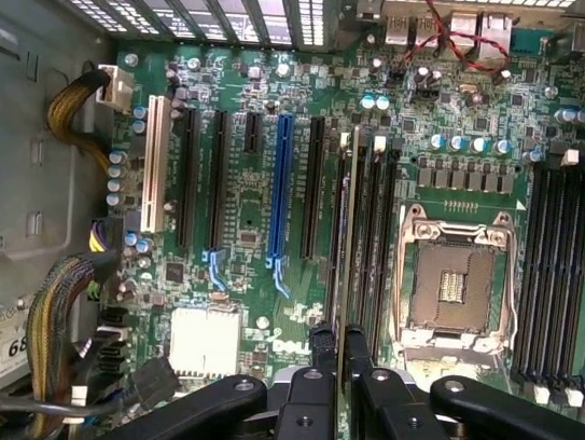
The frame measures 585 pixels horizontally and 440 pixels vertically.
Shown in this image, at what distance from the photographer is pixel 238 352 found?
0.922 feet

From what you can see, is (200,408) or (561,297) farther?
(561,297)

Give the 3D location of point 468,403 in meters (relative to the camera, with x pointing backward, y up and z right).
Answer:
(-0.095, -0.042, 0.040)

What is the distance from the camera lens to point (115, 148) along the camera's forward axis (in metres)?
0.283

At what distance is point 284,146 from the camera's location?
267 millimetres

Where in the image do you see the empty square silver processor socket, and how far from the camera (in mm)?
(448, 283), 271 mm

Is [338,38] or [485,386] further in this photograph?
[338,38]

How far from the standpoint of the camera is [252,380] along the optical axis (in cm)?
10.5

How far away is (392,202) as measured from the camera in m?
0.268

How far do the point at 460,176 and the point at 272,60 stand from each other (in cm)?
14.1

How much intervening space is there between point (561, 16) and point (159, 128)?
242 mm

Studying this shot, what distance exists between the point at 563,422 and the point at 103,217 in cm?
27.7

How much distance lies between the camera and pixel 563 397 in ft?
0.833

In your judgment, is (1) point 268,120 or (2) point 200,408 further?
(1) point 268,120

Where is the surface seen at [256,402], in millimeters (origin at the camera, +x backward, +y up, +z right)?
(-99, -43, -8)

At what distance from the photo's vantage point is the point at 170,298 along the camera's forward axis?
286mm

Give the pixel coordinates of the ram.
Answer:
(349, 227)

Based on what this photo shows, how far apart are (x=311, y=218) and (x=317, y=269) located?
3.5 centimetres

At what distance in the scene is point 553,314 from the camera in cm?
26.5
